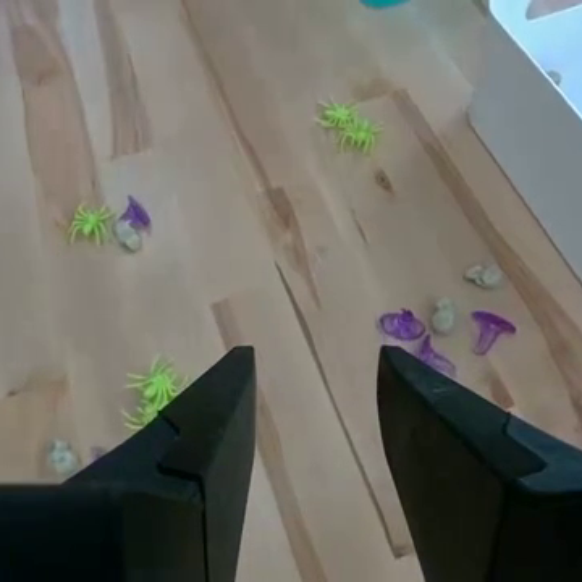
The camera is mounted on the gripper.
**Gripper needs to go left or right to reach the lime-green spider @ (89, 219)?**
left

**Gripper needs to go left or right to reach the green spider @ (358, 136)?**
right

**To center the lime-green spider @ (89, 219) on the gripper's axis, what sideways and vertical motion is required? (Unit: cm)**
left 13; down 2

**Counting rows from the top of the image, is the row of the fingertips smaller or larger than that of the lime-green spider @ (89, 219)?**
larger

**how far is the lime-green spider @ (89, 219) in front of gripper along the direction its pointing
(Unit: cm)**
23

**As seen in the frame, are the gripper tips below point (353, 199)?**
yes

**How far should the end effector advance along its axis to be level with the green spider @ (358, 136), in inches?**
11

